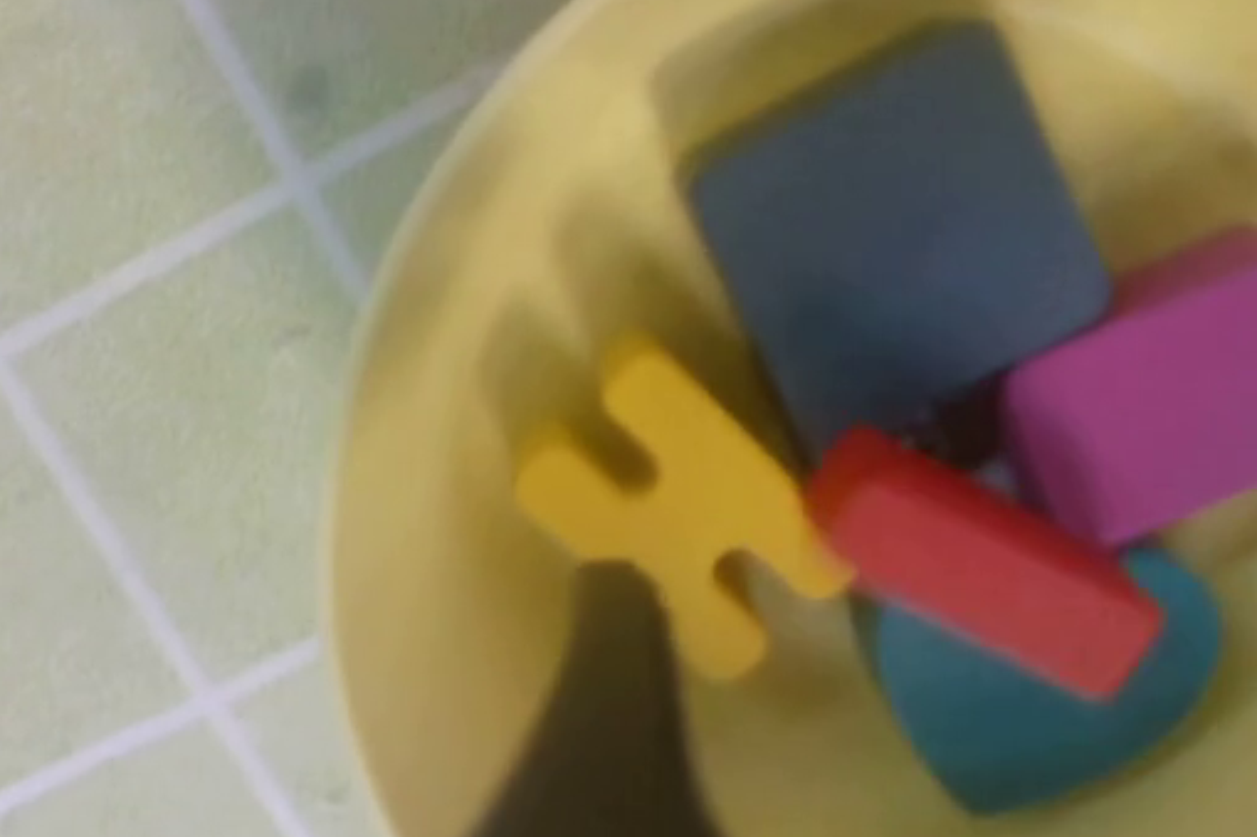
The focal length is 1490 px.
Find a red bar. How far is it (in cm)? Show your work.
Location: (984, 556)
Edges: (949, 627), (1013, 499)
Span in the image = √((1013 − 949)² + (627 − 499)²) = 143 px
Physical span ≈ 1.4 cm
Distance from the camera = focal length × physical span ÷ span in the image = 1490 × 1.4 ÷ 143 = 14.6 cm
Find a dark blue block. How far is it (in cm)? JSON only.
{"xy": [900, 223], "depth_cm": 14.7}
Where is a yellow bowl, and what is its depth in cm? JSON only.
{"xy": [421, 522], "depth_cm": 14.7}
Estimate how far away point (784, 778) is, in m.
0.169
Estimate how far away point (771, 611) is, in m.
0.171
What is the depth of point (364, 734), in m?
0.130
